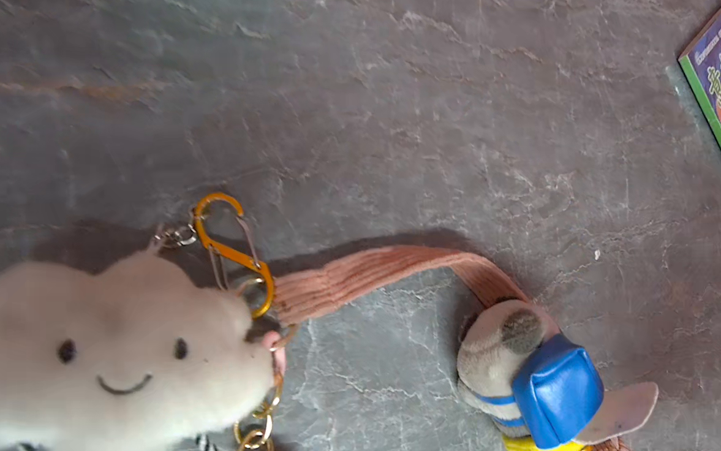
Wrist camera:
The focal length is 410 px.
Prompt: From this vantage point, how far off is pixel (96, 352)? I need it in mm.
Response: 154

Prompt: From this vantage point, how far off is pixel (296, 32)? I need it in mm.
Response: 234

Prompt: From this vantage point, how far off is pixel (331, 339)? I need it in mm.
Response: 209

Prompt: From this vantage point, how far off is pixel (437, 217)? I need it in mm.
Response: 241

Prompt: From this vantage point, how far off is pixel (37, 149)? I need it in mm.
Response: 189

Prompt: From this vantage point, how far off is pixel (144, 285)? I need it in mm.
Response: 170

